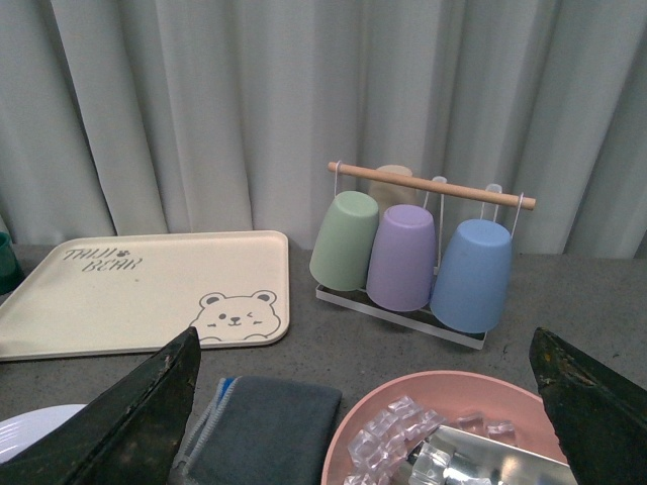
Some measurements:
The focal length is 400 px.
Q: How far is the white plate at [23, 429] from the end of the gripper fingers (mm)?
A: 408
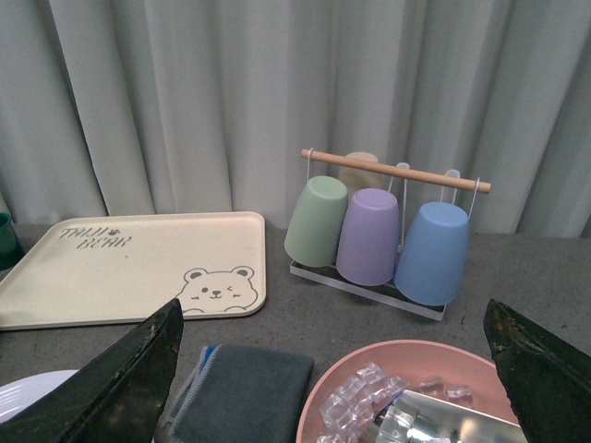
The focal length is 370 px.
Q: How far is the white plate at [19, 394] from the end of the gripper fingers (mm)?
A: 409
